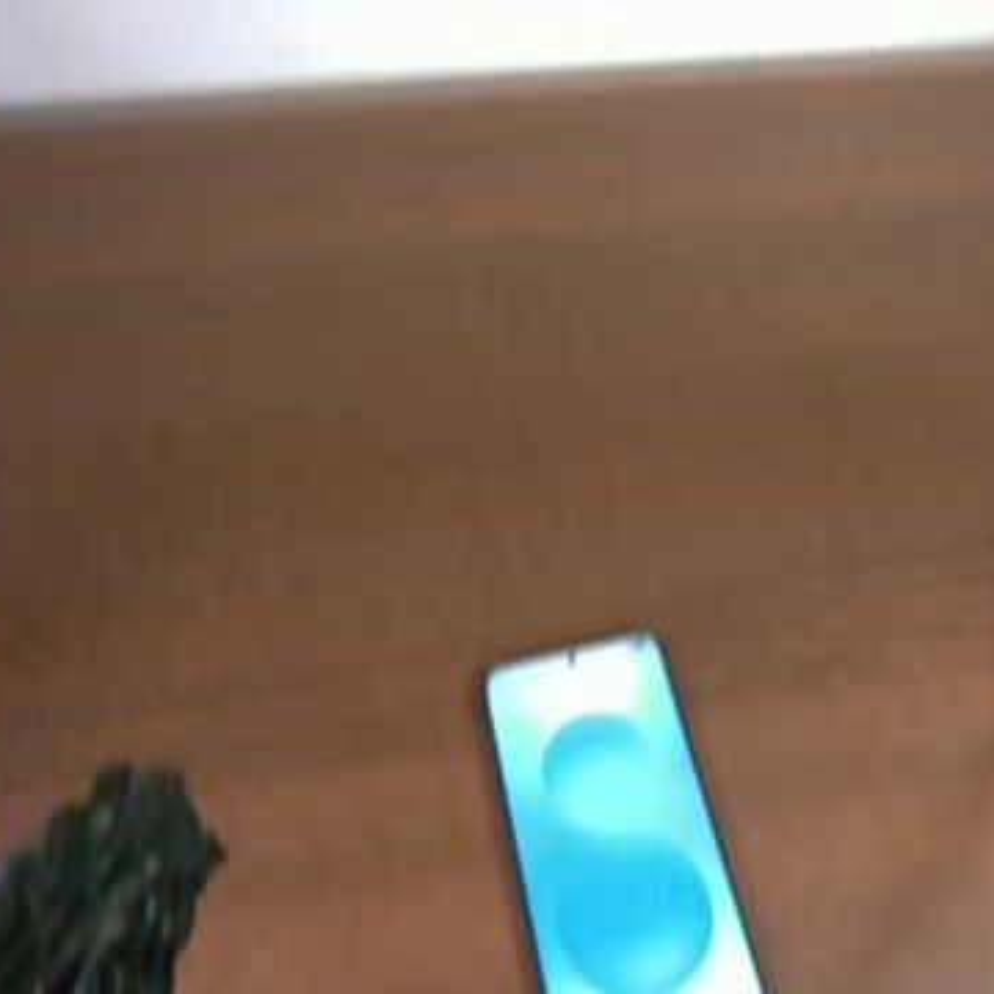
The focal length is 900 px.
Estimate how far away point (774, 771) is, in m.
0.355
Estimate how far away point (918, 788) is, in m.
0.356
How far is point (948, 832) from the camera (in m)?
0.348
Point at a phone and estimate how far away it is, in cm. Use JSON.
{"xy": [636, 920], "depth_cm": 31.8}
